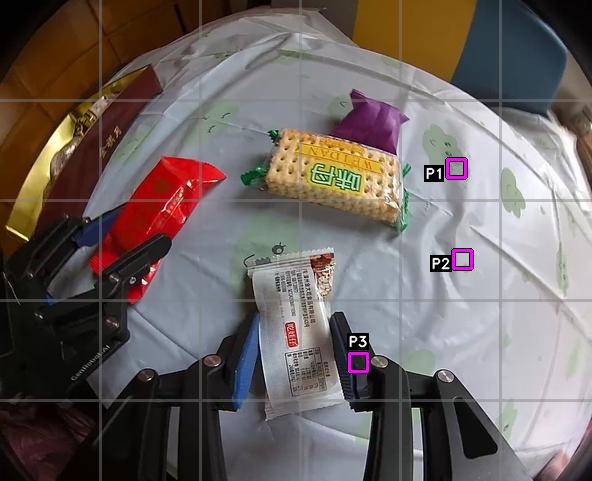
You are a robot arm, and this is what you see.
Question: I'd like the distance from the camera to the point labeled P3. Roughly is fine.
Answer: 7cm.

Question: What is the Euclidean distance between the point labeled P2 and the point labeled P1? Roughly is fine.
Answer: 9cm.

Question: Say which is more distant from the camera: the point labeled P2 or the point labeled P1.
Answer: The point labeled P1.

